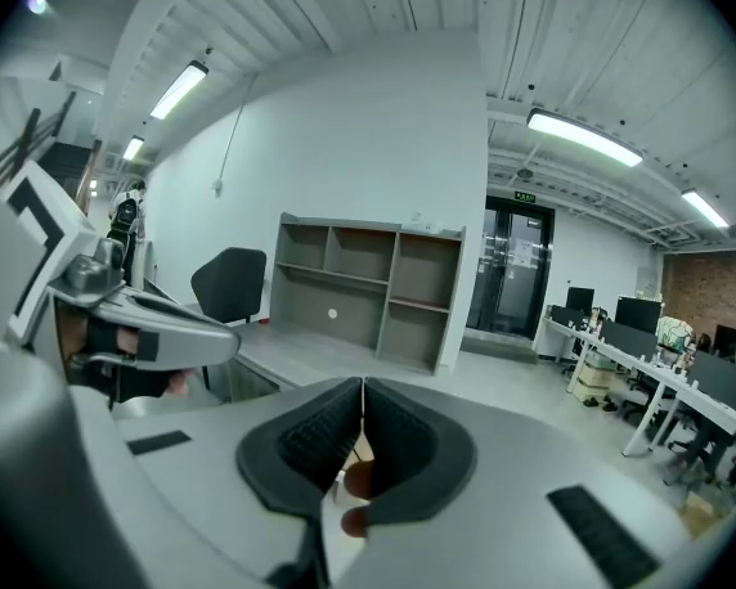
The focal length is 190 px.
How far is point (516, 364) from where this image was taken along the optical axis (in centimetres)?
241.3

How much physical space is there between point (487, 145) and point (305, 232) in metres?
1.026

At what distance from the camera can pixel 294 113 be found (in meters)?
0.979

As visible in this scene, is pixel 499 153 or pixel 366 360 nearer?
pixel 366 360

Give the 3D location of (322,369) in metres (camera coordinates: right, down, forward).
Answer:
(-0.168, 0.280, 0.683)

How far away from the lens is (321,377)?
24.95 inches

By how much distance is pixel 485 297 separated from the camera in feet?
10.127

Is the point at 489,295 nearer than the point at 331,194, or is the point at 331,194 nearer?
the point at 331,194

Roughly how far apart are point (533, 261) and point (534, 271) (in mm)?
180

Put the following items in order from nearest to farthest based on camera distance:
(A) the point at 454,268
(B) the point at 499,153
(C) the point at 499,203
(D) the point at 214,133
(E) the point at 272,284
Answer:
(A) the point at 454,268, (E) the point at 272,284, (D) the point at 214,133, (B) the point at 499,153, (C) the point at 499,203

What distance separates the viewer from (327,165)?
93.3 cm

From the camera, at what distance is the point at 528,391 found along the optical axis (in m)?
1.707

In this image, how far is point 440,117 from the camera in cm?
71.6

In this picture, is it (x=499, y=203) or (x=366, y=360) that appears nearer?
(x=366, y=360)

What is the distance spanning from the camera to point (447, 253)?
2.630ft

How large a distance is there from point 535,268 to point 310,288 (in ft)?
11.990

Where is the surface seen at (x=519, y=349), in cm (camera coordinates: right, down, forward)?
(248.5, 92.4, 266.6)

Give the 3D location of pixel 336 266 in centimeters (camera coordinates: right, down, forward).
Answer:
(-15.9, -13.9, 95.5)

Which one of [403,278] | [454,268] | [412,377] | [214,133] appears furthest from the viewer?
[214,133]

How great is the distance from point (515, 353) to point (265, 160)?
389.4 centimetres

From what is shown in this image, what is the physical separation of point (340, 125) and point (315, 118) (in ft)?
0.716

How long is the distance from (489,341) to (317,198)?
132.23 inches

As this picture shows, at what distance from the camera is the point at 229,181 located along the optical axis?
1228mm
